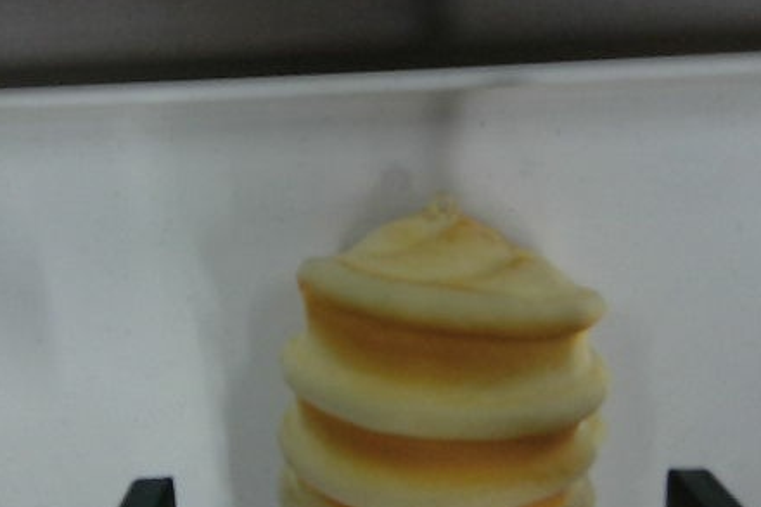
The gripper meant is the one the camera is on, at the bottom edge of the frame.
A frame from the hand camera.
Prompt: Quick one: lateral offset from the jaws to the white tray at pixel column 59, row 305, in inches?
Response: 3.1 inches to the left

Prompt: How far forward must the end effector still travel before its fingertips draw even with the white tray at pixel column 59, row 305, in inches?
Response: 0.9 inches

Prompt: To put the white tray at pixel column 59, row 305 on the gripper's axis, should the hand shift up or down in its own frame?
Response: up

